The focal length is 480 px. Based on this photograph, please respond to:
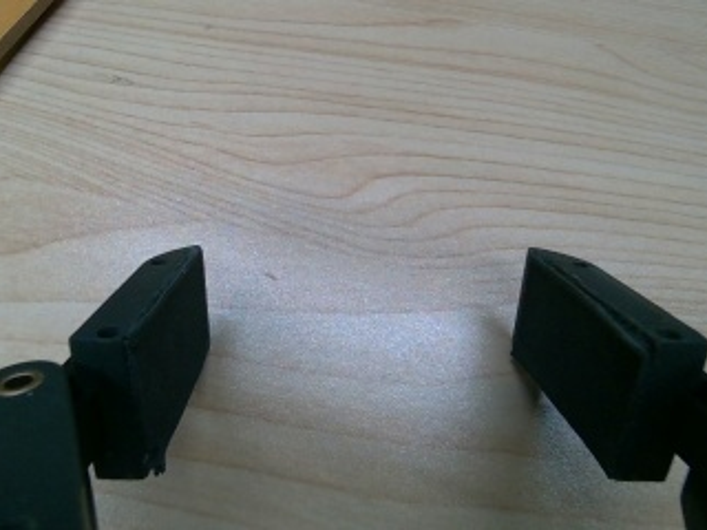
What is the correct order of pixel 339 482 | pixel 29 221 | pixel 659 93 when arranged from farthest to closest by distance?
pixel 659 93
pixel 29 221
pixel 339 482

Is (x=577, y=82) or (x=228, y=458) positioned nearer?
(x=228, y=458)

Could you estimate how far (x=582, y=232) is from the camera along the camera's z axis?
0.124 metres

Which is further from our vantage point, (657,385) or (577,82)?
(577,82)

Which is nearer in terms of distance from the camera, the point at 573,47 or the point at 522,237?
the point at 522,237

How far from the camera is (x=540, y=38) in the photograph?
0.522 feet

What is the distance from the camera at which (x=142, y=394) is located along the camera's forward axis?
0.063 meters

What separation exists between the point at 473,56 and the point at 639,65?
0.171 ft

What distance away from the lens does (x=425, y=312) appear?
11.1 cm

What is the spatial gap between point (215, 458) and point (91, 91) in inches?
4.39

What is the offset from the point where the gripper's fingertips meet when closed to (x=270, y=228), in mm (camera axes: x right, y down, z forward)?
(-22, -15, 6)

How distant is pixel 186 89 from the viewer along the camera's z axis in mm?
139

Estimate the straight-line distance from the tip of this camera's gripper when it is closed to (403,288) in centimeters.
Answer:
1.0

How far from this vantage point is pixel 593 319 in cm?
7.3

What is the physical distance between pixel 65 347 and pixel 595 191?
13.6 cm

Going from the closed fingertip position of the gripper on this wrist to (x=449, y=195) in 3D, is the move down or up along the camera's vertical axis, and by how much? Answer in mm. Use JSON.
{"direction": "up", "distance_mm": 25}

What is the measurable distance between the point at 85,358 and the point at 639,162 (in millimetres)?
142

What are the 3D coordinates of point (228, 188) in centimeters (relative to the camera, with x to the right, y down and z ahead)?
(-3.3, -2.0, 12.3)

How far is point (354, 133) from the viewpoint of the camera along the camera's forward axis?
13.5cm

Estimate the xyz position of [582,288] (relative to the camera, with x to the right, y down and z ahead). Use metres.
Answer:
(0.035, 0.004, 0.077)

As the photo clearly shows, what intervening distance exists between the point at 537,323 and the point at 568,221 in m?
0.049

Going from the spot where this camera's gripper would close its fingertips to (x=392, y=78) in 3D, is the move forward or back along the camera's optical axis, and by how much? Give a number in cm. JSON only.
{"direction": "forward", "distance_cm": 3.4}

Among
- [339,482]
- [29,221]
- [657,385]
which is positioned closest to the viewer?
[657,385]

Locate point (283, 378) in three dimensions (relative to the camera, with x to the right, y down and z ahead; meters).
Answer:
(-0.015, 0.024, 0.101)

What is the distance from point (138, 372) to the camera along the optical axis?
0.062 meters

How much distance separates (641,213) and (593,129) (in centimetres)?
2.9

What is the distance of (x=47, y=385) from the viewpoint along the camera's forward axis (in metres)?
0.058
